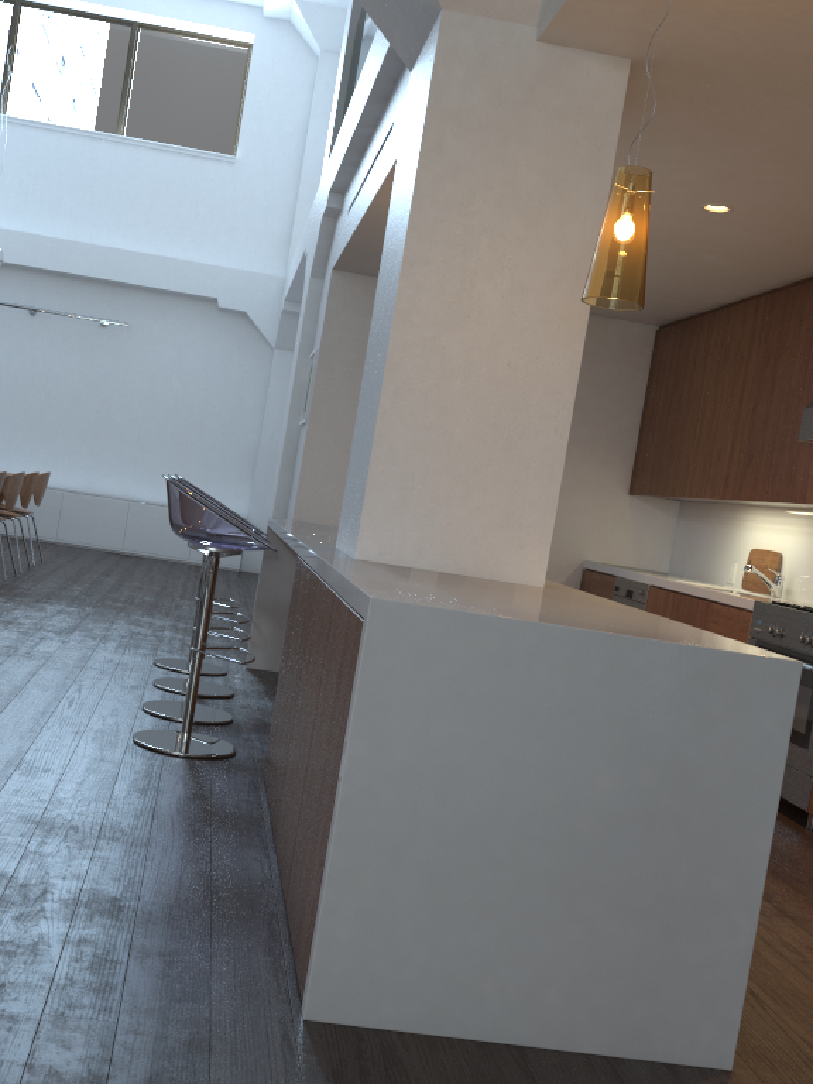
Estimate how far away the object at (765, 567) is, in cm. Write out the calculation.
Edges: (766, 550), (757, 593)
Physical size ≈ 25.3 cm
Size in pixels = √((766 − 757)² + (593 − 550)²) = 44 px
Focal length ≈ 1250 px
Depth = focal length × physical size ÷ size in pixels = 1250 × 25.3 ÷ 44 = 718.8 cm
